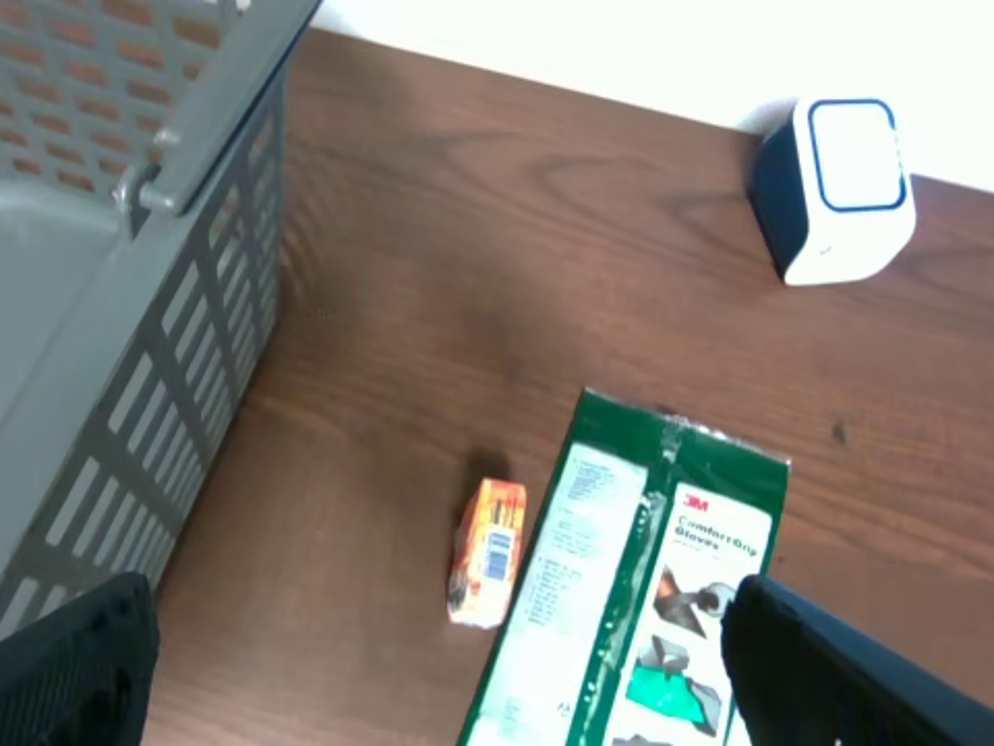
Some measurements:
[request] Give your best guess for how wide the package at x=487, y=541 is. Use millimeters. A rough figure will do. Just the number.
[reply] 34
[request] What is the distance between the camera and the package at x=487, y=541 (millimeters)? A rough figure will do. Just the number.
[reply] 364
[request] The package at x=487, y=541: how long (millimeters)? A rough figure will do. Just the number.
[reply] 77
